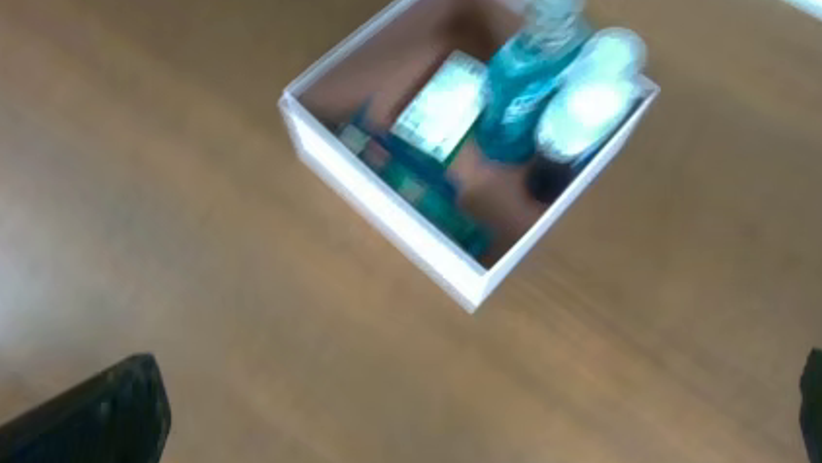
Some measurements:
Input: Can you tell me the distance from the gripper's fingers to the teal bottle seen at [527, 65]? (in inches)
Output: roughly 13.2 in
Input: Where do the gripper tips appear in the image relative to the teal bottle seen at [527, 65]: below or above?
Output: below
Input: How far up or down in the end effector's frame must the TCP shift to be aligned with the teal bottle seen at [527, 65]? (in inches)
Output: 1.8 in down
